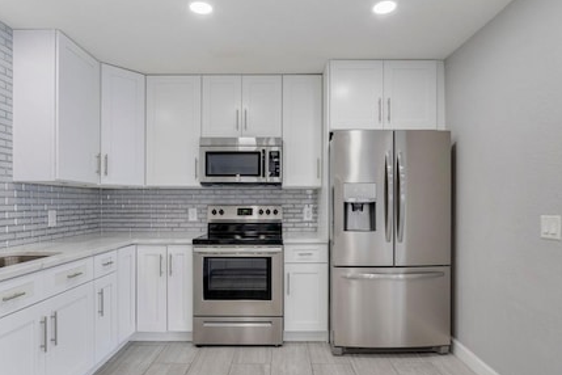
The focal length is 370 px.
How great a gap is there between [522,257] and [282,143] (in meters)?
2.11

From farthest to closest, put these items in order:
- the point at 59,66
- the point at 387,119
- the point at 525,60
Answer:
the point at 387,119 → the point at 59,66 → the point at 525,60

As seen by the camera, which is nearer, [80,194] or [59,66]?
[59,66]

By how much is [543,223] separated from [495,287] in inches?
24.9

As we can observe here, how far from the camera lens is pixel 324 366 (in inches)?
108

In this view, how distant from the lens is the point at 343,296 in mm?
2957

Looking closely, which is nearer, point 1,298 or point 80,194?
point 1,298

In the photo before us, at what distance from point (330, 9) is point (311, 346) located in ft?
8.52

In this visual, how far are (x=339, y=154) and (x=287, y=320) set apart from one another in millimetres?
1498

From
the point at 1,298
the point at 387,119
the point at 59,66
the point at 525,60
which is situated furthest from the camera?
the point at 387,119

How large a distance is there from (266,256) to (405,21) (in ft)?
6.69

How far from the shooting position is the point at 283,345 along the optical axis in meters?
3.17

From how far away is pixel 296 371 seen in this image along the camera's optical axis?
266 cm

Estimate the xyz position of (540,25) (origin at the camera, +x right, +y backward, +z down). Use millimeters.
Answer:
(1423, -2088, -880)

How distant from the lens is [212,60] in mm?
3307

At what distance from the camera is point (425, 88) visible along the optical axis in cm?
327

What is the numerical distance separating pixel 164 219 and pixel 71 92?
147 centimetres

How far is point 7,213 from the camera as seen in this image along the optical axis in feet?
8.57

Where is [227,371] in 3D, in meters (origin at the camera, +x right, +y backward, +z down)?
(-0.39, -2.66, 1.35)

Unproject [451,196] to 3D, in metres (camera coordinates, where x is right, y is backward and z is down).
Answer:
(1.39, -3.03, 0.08)

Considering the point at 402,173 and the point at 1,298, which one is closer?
the point at 1,298

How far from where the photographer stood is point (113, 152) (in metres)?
3.41

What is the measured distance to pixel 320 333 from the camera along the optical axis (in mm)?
3239
